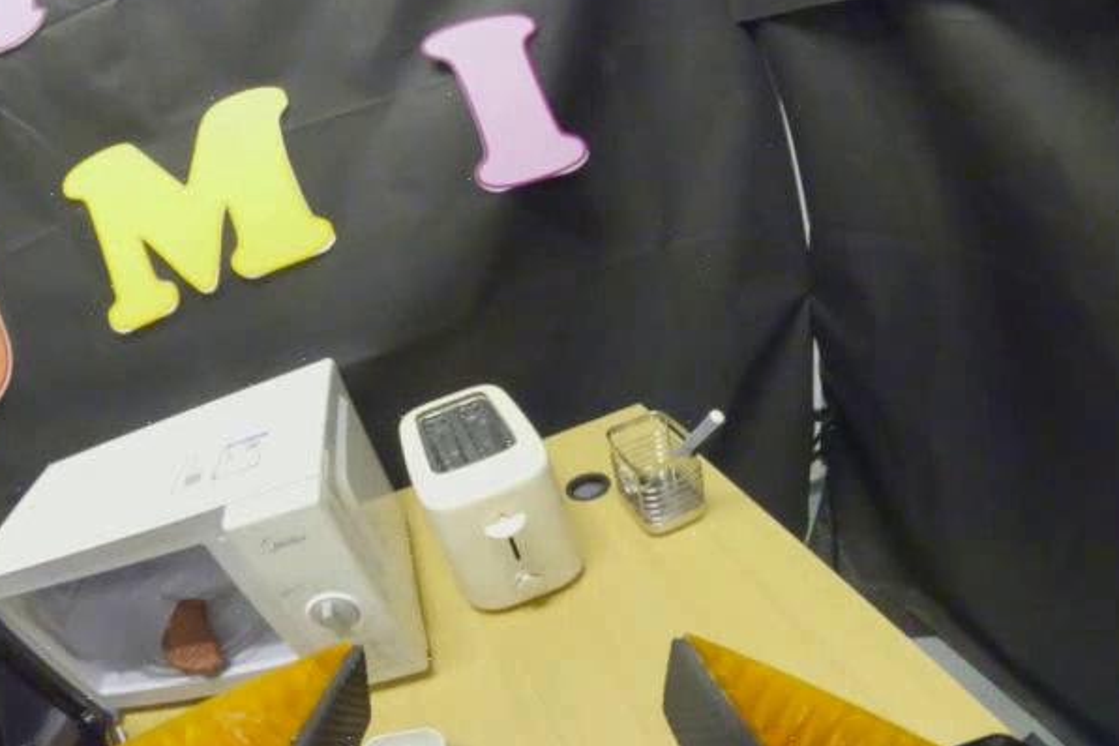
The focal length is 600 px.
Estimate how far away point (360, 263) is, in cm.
81.5
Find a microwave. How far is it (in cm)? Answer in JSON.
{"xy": [231, 510], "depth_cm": 40.4}
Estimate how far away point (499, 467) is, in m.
0.524
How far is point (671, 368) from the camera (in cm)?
97.0
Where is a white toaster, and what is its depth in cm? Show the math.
Position in the image: (473, 445)
Opposite edges: (429, 520), (550, 473)
Span in the image = √((550 − 429)² + (520 − 473)²) = 130 px
True span ≈ 11.4 cm
Depth = focal length × true span / span in the image = 600 × 11.4 / 130 = 52.6 cm
